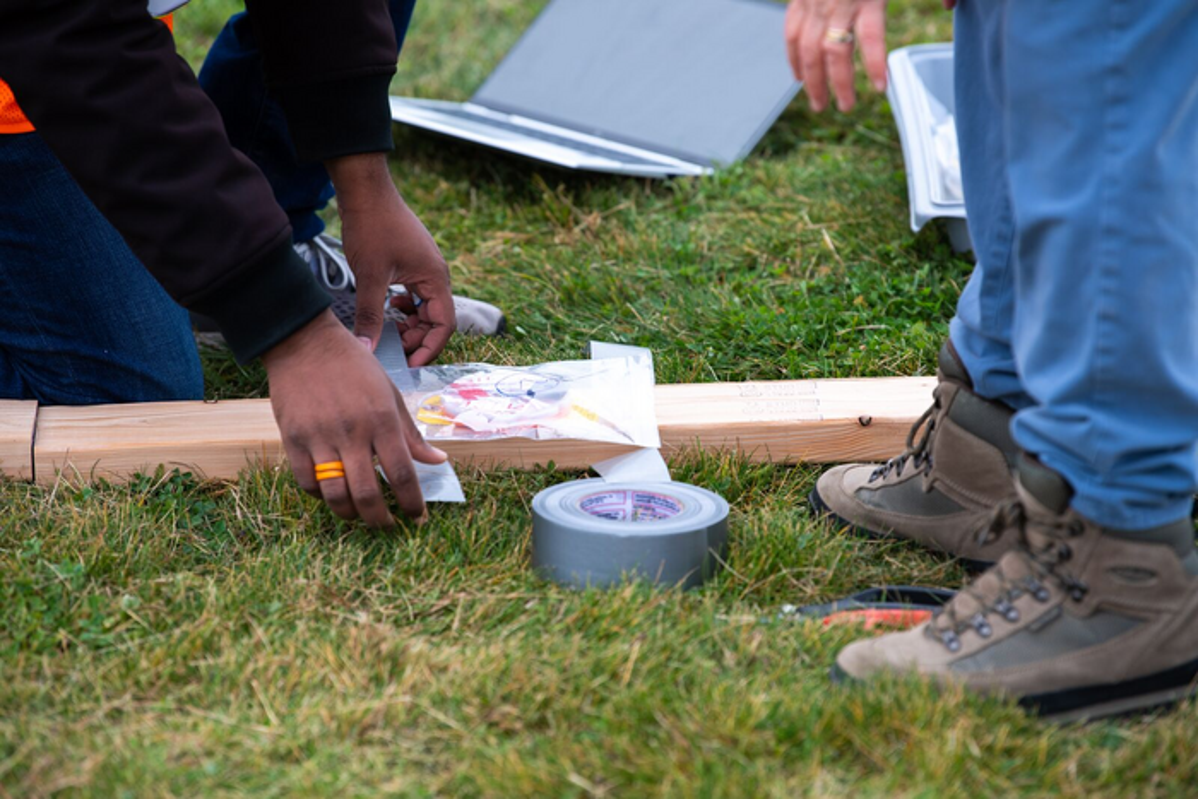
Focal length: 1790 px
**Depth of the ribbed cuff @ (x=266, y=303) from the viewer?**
1.2 m

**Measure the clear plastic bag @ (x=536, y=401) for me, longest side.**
0.2 m

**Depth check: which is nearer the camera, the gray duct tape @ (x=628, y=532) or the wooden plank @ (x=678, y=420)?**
the gray duct tape

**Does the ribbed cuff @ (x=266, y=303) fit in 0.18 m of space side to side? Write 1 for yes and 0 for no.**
1

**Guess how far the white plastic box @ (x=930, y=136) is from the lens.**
1.9 m

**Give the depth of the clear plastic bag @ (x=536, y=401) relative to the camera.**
1.5 m

